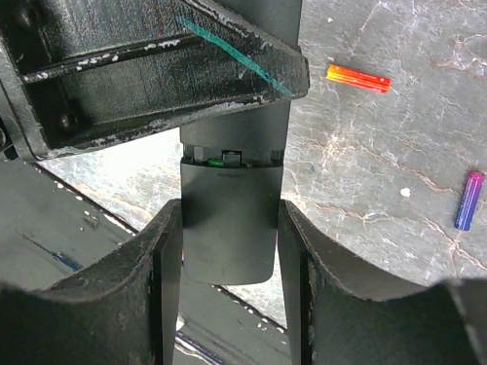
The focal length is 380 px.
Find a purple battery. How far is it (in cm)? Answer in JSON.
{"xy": [476, 177], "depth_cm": 26.4}
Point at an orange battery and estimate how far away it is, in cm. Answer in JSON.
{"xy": [340, 74], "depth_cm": 25.9}
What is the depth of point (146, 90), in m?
0.12
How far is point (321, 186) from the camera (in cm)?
28.8
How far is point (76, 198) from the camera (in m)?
0.32
